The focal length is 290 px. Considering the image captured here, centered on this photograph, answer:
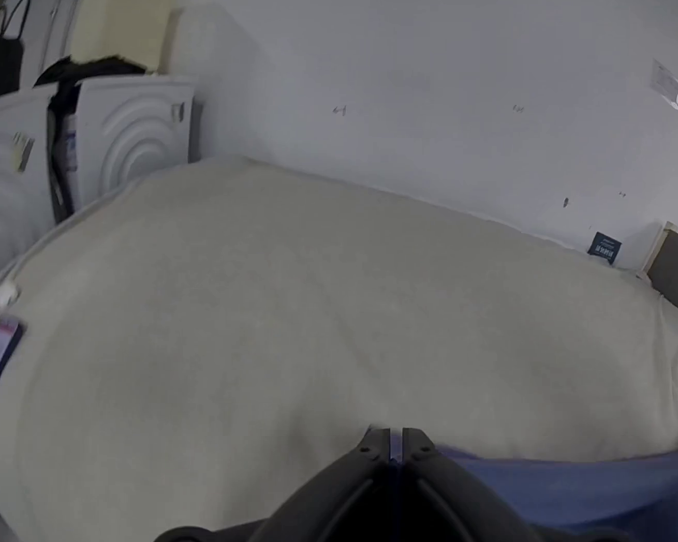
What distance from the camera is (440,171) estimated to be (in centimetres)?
106.2

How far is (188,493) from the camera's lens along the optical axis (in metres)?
0.158

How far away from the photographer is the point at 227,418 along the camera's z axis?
219 mm

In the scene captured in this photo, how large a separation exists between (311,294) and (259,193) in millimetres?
438

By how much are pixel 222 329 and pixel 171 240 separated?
247 millimetres

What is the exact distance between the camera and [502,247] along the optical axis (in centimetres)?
69.8

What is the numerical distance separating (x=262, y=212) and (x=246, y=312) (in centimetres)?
32.5

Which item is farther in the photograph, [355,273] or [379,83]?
[379,83]

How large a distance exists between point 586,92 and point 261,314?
1364 mm

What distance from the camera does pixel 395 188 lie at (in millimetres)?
1136

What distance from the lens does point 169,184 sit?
707 millimetres

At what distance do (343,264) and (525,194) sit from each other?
3.153 ft

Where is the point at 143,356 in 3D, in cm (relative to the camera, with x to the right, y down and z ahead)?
(-20.6, 7.9, 25.7)

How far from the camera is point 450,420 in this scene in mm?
238

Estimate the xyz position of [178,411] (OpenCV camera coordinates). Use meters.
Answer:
(-0.145, 0.115, 0.216)

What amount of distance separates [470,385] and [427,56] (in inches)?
44.31

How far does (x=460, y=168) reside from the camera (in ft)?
3.398

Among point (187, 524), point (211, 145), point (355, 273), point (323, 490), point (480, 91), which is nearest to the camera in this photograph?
point (323, 490)

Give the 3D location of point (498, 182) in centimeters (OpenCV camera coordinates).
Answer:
(61.2, -36.8, 101.7)

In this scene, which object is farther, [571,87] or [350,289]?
[571,87]

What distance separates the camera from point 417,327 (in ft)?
1.164

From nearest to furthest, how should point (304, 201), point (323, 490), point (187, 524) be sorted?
point (323, 490) < point (187, 524) < point (304, 201)

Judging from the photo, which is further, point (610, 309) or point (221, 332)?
point (610, 309)
